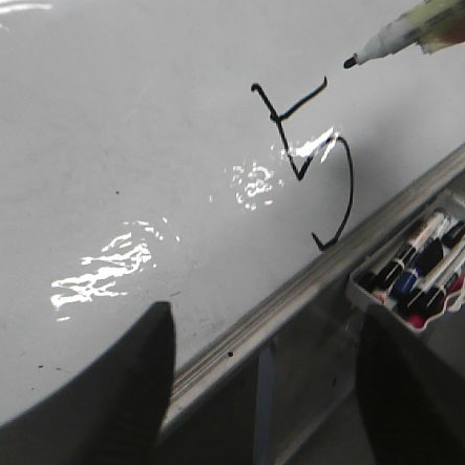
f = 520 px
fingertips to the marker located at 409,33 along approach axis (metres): 0.177
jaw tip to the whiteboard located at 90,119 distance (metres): 0.188
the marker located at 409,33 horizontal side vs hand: right
